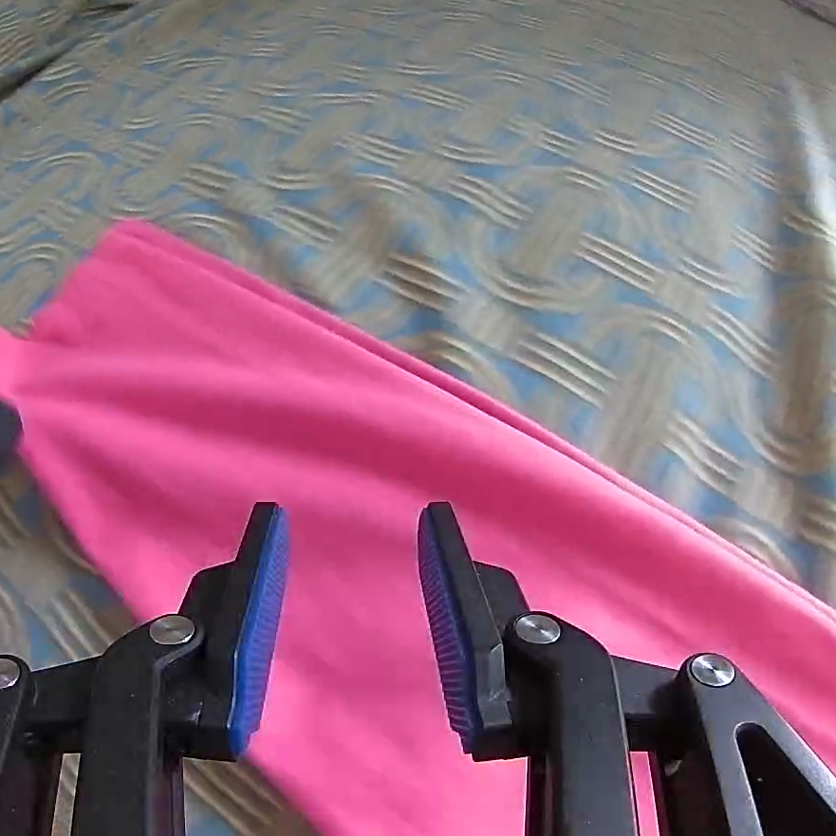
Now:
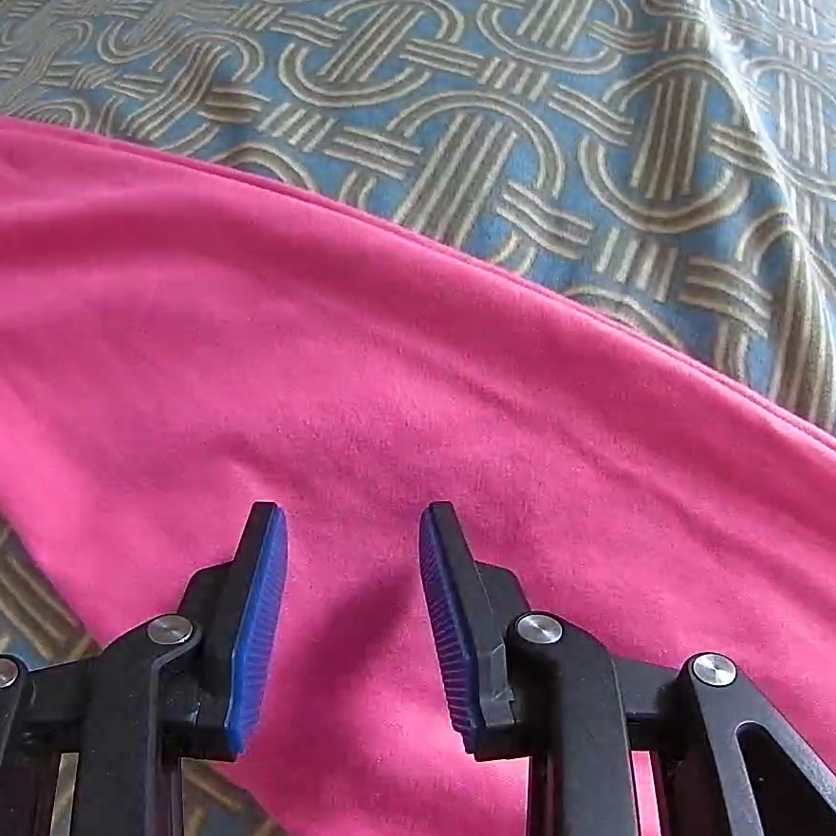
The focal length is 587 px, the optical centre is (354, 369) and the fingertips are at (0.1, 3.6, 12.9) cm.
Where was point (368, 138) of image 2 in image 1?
[564, 352]
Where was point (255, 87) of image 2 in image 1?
[447, 269]
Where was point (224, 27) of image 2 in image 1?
[399, 178]
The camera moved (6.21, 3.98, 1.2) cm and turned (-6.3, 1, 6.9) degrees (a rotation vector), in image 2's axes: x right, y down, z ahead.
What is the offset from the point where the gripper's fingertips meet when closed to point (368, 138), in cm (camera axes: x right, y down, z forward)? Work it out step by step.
Same point in image 1: (564, 352)
Lens distortion: small
Corrected for the turn = (564, 352) rotated by (6.3, -1, -6.9) degrees = (547, 263)
Shift in x = 547 - 368 = 179 px
Pixels from centre = 547 - 354 = 193 px
Depth = (focal length * move right - pixels from centre * move ahead) / shift = (587 * 6.21 - 193 * 1.2) / 179 = (3645.27 - 231.6) / 179 = 3413.67 / 179 = 19.1 cm
Right of the camera: about 0.5 cm
Down from the camera: about -8.0 cm
Offset = (right, down, depth) - fingertips = (0.5, -8.0, 19.1) - (0.1, 3.6, 12.9) = (0.4, -11.6, 6.2) cm
Between the fingers? no
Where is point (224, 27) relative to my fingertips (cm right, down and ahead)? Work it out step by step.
Same point in image 1: (399, 178)
Lens distortion: too large to triangulate
Depth by eye: about 22.7 cm
Right of the camera: about -5.9 cm
Down from the camera: about -15.3 cm
Offset = (right, down, depth) - fingertips = (-5.9, -15.3, 22.7) - (0.1, 3.6, 12.9) = (-6.0, -18.9, 9.8) cm
Between the fingers? no
